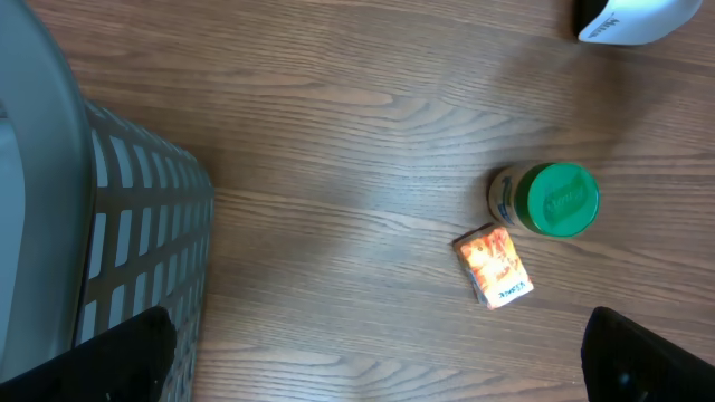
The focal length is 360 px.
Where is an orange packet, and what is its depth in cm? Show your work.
Location: (489, 260)
Edges: (476, 231), (509, 302)
Size in pixels = √((509 − 476)² + (302 − 231)²) = 78 px
Real size ≈ 8.0 cm
Depth = focal length × real size / size in pixels = 360 × 8.0 / 78 = 36.9 cm
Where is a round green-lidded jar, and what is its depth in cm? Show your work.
Location: (544, 194)
Edges: (544, 163), (544, 233)
Size in pixels = 233 − 163 = 70 px
Real size ≈ 6.1 cm
Depth = focal length × real size / size in pixels = 360 × 6.1 / 70 = 31.4 cm
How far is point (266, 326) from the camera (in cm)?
38.6
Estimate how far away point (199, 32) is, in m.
0.37
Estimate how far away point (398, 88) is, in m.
0.38
